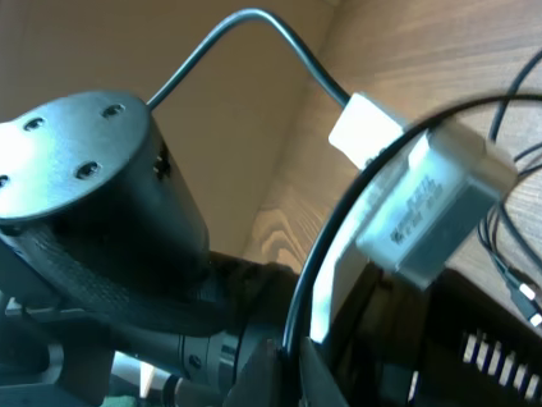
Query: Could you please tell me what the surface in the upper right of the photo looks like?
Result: It looks like a brown surface with a wood grain pattern.
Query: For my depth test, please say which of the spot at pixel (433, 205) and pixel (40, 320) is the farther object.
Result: Pixel (40, 320) is the more distant one.
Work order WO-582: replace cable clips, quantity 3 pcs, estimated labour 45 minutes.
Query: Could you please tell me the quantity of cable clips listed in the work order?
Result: The work order lists a quantity of 3 pcs.
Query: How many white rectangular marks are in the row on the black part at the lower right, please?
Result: Five white marks
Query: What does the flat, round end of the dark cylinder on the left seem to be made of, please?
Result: It seems to be made of metal.
